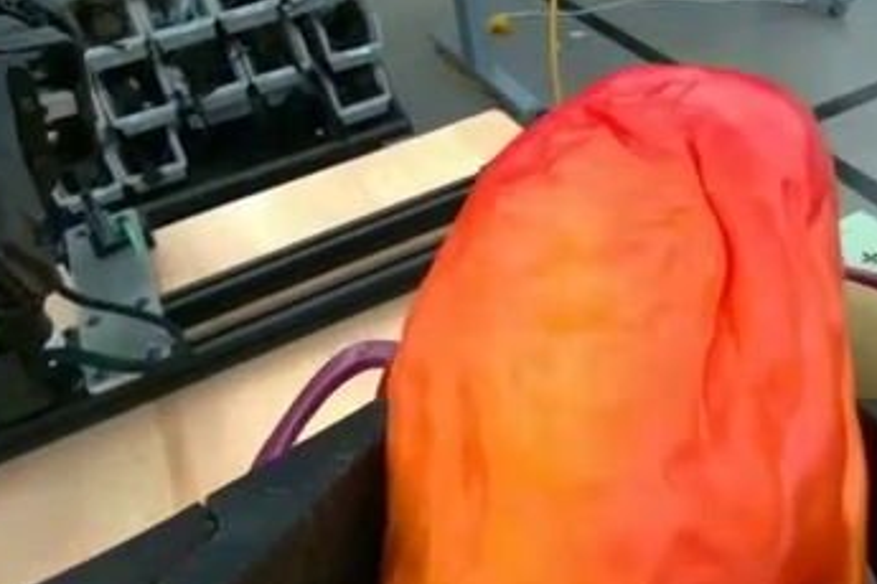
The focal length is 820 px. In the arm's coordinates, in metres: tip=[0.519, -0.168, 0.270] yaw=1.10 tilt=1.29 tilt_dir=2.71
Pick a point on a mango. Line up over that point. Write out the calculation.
Mango: pixel (629, 440)
Where the gripper would land: (621, 428)
Offset right in the picture ≈ 0.001 m
Offset up in the picture ≈ -0.020 m
Picture right, in the arm's axes = (cos(yaw), sin(yaw)) = (cos(1.10), sin(1.10)) = (0.454, 0.891)
Picture up, in the arm's axes = (-sin(yaw), cos(yaw)) = (-0.891, 0.454)
Move = offset right × picture right + offset up × picture up = 0.001 × (0.454, 0.891) + (-0.020) × (-0.891, 0.454) = (0.018, -0.008) m
Target = tip + move = (0.519, -0.168) + (0.018, -0.008) = (0.537, -0.176) m
Distance to move = √(0.018² + (-0.008)²) = 0.01970 m
Lined up before the move (within 0.02 m)? 0.01970 < 0.02, so yes
